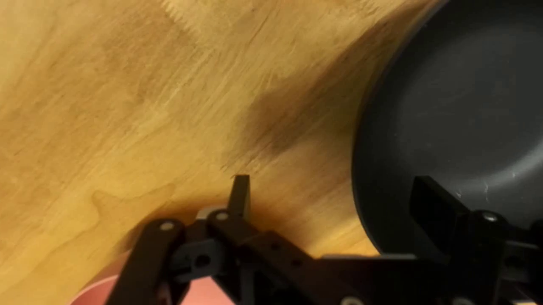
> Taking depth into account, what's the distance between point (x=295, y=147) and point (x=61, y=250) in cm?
About 20.9cm, straight-line.
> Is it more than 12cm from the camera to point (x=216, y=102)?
Yes
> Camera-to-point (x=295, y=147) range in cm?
20.9cm or so.
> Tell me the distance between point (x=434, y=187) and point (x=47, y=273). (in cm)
It comes to 30.7cm.
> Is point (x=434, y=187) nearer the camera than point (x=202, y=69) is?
Yes
